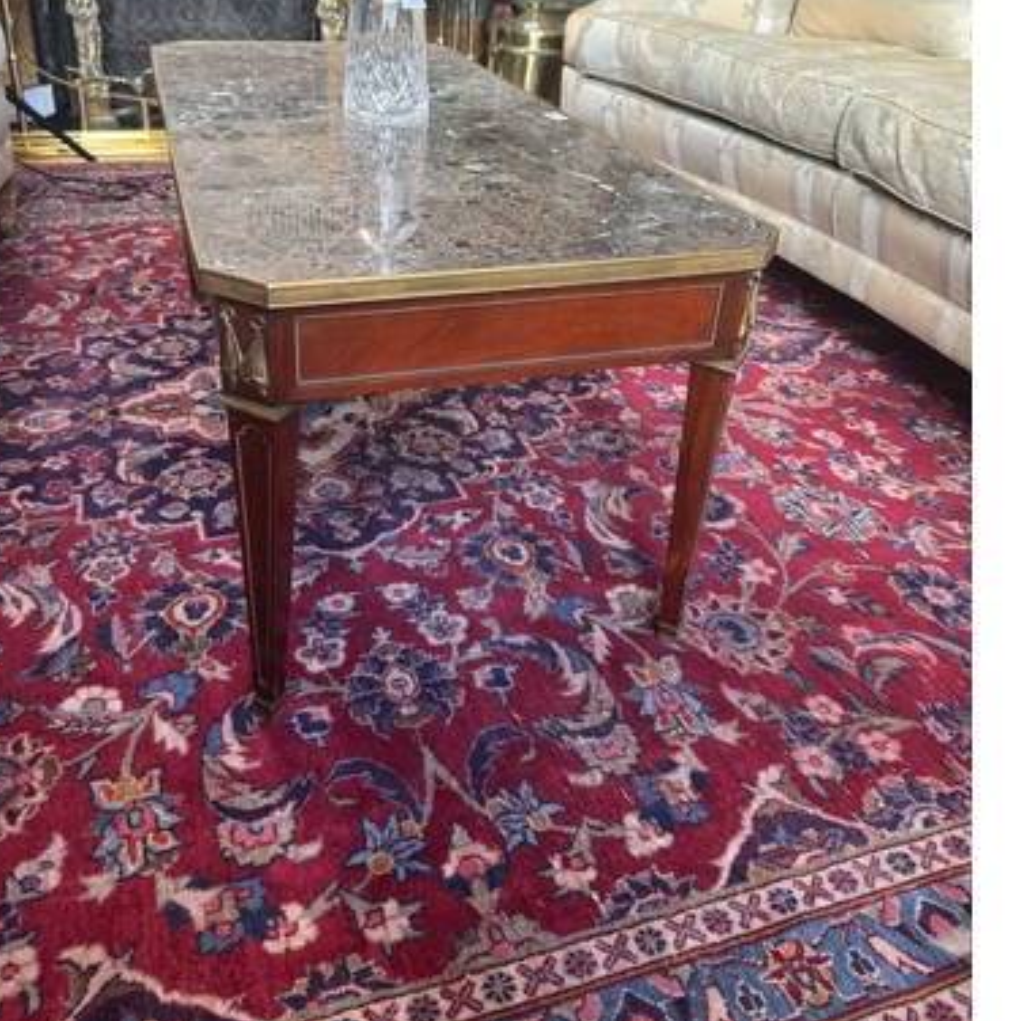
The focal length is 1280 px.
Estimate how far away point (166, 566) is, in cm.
149.3
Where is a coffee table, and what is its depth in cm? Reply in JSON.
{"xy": [435, 270], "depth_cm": 117.5}
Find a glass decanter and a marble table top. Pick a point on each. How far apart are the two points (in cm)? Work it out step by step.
Glass decanter: pixel (386, 1), depth ≈ 156.5 cm
Marble table top: pixel (414, 188), depth ≈ 136.4 cm
Difference in the image plane ≈ 25.7 cm
Depth difference = 156.5 − 136.4 = 20.1 cm
Total distance = √(difference in the image plane² + depth difference²) = √(25.7² + 20.1²) = 32.6 cm
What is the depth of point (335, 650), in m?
1.388
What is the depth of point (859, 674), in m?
1.396
